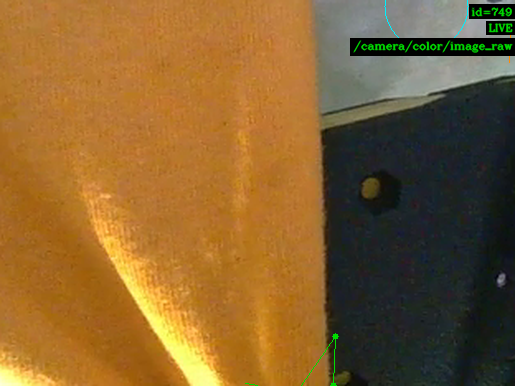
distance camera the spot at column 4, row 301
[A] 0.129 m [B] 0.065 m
[A]
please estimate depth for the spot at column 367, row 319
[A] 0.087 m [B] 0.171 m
[A]
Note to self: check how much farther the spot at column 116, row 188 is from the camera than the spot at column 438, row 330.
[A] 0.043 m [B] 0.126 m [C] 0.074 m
[A]
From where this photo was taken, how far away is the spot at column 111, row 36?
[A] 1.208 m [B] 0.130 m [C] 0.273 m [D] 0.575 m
[B]
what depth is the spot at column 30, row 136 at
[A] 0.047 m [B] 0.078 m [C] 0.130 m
[C]
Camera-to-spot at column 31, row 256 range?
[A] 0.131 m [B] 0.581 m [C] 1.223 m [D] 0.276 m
[A]
